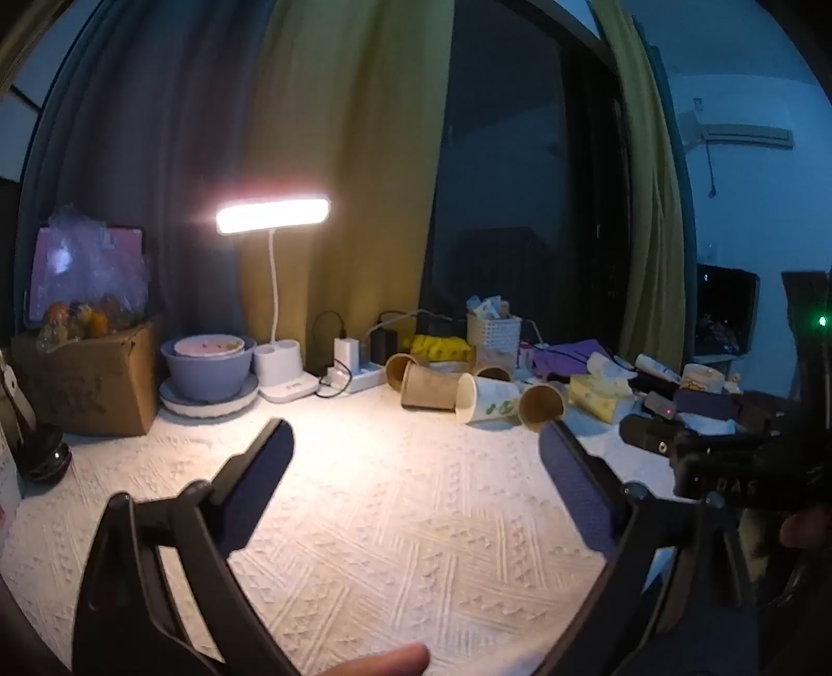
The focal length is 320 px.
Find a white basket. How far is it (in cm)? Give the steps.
Location: (495, 334)
Endpoints: (467, 330), (520, 335)
Size in pixels = sqrt((520 - 467)^2 + (335 - 330)^2) = 53 px
True size: about 12.0 cm
Depth = focal length * true size / size in pixels = 320 * 12.0 / 53 = 72.5 cm
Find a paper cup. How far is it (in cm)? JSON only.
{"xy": [481, 398], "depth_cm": 43.2}
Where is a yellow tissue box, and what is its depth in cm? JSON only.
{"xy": [608, 400], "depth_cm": 43.4}
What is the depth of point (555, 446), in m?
0.10
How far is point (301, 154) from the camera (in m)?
0.45
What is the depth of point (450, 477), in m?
0.33
